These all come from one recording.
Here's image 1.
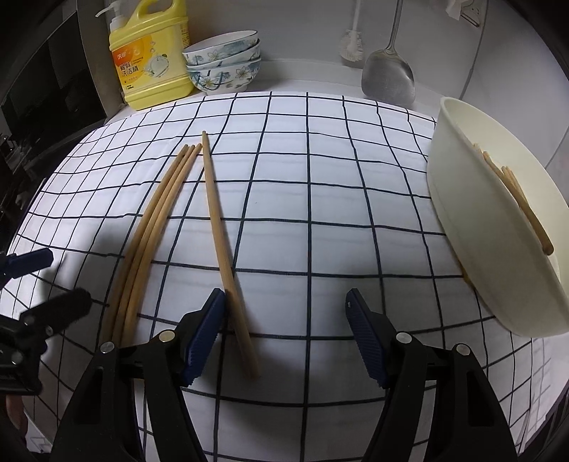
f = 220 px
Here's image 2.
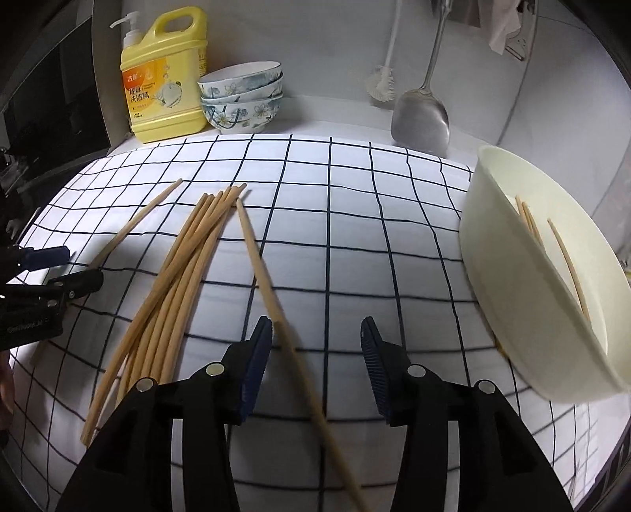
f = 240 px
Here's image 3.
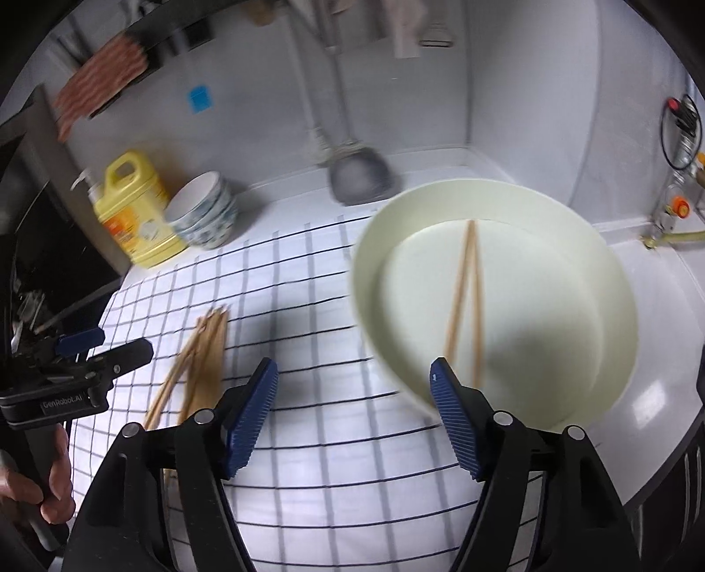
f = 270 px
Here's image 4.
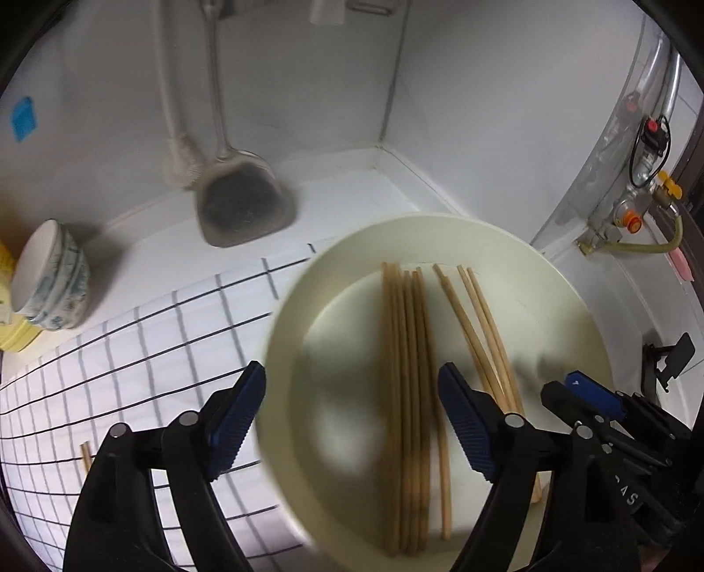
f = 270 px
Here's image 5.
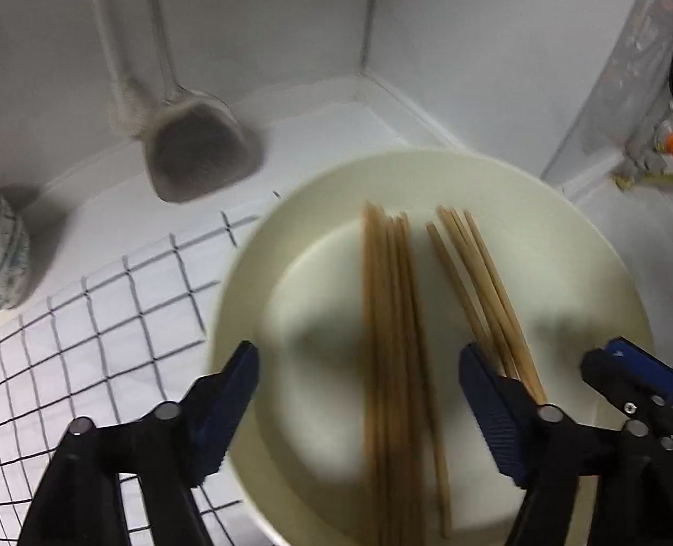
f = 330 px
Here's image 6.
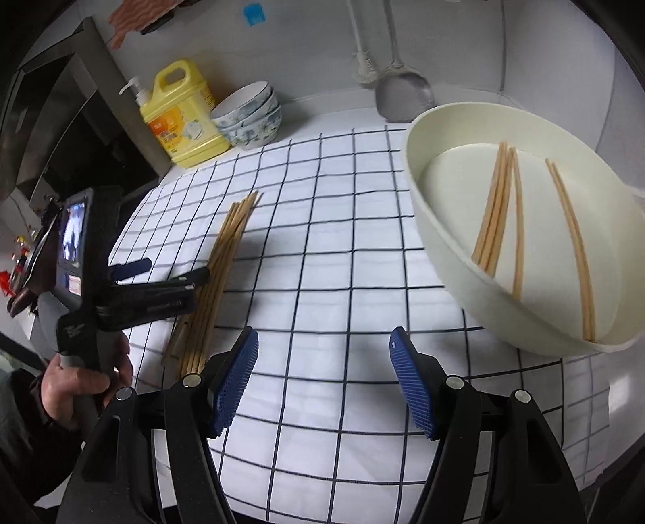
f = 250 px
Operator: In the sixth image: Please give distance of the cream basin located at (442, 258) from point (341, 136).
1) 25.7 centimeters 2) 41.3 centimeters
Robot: 1) 25.7 centimeters
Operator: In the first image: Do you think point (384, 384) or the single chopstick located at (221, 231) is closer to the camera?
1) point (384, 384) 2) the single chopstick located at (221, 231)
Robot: 1) point (384, 384)
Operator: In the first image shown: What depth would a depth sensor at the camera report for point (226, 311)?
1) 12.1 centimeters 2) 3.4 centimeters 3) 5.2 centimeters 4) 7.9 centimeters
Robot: 1) 12.1 centimeters
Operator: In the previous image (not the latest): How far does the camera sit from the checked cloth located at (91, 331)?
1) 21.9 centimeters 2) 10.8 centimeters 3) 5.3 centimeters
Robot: 1) 21.9 centimeters
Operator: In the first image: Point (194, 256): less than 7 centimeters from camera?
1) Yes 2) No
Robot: 2) No
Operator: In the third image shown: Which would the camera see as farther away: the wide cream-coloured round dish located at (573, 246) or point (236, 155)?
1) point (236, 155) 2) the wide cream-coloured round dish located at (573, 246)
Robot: 1) point (236, 155)
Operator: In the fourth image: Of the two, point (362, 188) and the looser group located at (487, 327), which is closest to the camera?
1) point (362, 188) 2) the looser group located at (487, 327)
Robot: 2) the looser group located at (487, 327)
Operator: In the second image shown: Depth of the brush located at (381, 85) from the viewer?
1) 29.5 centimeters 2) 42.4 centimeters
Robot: 1) 29.5 centimeters
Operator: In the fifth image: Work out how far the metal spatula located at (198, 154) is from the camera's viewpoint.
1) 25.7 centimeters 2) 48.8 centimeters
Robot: 1) 25.7 centimeters
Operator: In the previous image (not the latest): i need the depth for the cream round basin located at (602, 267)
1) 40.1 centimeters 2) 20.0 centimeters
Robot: 2) 20.0 centimeters
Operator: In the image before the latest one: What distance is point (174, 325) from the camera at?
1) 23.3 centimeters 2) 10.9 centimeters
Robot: 1) 23.3 centimeters
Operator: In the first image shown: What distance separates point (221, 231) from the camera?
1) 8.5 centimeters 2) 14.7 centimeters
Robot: 2) 14.7 centimeters
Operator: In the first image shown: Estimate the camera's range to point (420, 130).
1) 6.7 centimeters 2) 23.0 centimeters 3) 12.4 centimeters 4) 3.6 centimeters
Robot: 2) 23.0 centimeters
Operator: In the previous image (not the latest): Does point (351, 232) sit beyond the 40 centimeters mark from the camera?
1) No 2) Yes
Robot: 1) No
